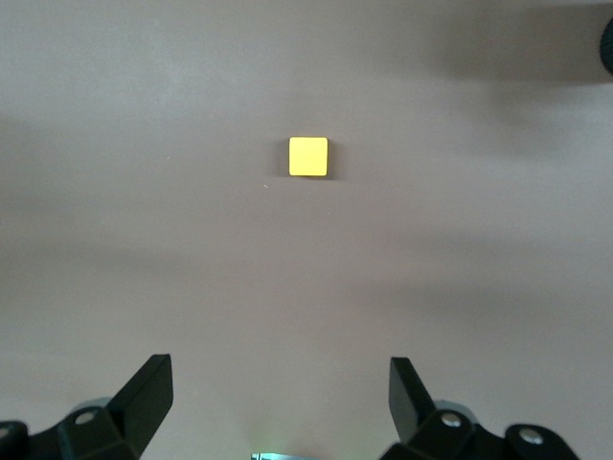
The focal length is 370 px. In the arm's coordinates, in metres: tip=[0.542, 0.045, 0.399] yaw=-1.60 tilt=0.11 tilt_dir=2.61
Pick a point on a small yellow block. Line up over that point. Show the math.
Small yellow block: pixel (307, 150)
Going straight down, the gripper lands at: (313, 214)
Offset right in the picture: about -0.006 m
Offset up in the picture: about 0.094 m
Picture right, in the arm's axes = (cos(yaw), sin(yaw)) = (cos(-1.60), sin(-1.60)) = (-0.029, -1.000)
Picture up, in the arm's axes = (-sin(yaw), cos(yaw)) = (1.000, -0.029)
Move = offset right * picture right + offset up * picture up = -0.006 * (-0.029, -1.000) + 0.094 * (1.000, -0.029) = (0.094, 0.003) m
Goal = tip + move = (0.542, 0.045) + (0.094, 0.003) = (0.636, 0.048) m
Length of the move = sqrt(0.094^2 + 0.003^2) = 0.094 m
Lined up to begin with (within 0.02 m)? 0.094 >= 0.02, so no
